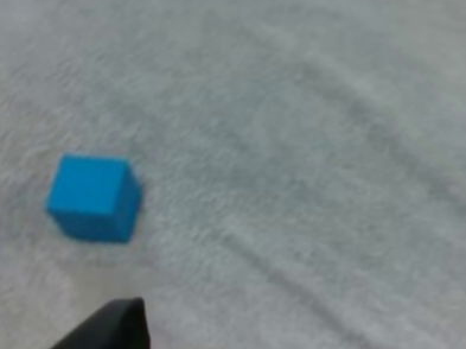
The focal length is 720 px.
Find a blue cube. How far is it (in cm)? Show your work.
Position in the image: (96, 192)
Edge pixels: (50, 195), (141, 203)
Size in pixels = sqrt((141 - 50)^2 + (203 - 195)^2) = 91 px
Actual size ≈ 5.8 cm
Depth = focal length * actual size / size in pixels = 720 * 5.8 / 91 = 45.9 cm
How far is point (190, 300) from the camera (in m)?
0.443
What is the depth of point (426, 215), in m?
0.468
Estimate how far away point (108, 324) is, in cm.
9.7
